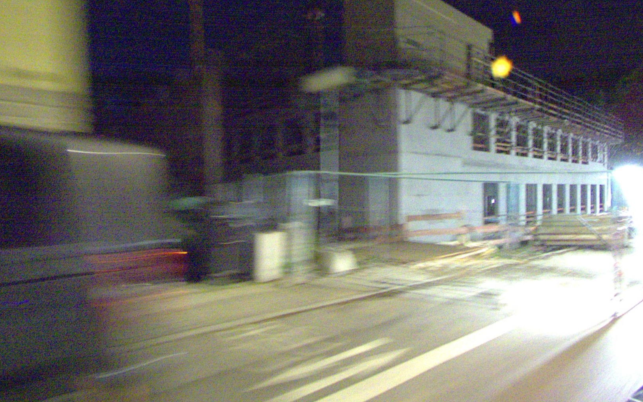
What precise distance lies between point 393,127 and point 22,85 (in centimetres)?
1584

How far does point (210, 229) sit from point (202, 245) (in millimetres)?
430

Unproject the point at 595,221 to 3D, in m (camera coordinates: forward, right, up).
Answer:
(13.85, 9.79, -0.72)

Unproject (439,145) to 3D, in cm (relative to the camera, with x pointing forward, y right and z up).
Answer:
(2077, 629, 285)

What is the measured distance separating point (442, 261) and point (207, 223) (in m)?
5.35

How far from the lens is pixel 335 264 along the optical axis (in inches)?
308

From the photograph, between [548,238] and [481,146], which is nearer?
[548,238]

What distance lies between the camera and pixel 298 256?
731 cm

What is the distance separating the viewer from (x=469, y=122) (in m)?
22.8

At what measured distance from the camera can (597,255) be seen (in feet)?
37.6

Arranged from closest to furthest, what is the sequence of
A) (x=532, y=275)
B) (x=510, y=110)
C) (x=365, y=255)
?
(x=532, y=275) < (x=365, y=255) < (x=510, y=110)

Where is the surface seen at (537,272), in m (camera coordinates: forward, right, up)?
(8.47, 4.71, -1.51)

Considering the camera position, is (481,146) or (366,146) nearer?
(366,146)

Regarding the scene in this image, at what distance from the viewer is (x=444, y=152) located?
21074 mm

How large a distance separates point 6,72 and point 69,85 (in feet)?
2.09

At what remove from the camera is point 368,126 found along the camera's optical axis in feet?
65.5

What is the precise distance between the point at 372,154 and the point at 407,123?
2222 mm

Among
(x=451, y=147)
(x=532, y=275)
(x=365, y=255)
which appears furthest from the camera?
(x=451, y=147)

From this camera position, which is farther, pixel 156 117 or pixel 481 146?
pixel 481 146

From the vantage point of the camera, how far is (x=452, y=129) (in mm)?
21348

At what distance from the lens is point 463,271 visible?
8.41 meters

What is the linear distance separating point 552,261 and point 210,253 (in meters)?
8.63

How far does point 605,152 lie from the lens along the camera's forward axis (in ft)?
139
